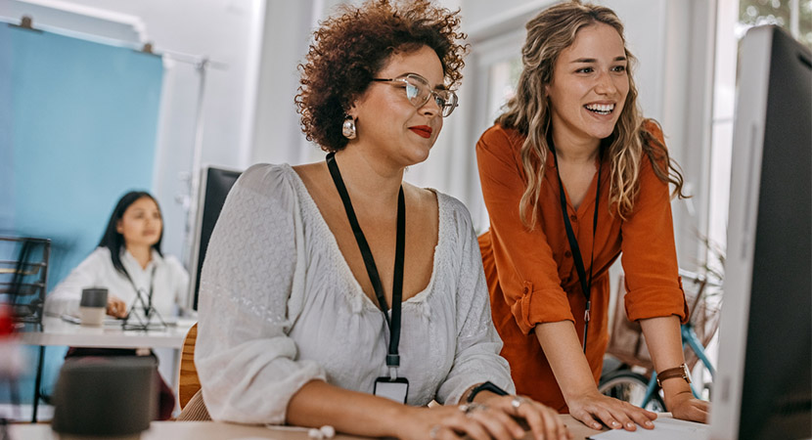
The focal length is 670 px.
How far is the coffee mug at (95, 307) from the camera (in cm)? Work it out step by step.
Endpoints: (93, 287), (94, 326)
Real size ≈ 15.5 cm
Size in pixels = √((94 - 93)² + (326 - 287)²) = 39 px
Distance = focal length × real size / size in pixels = 670 × 15.5 / 39 = 266.3 cm
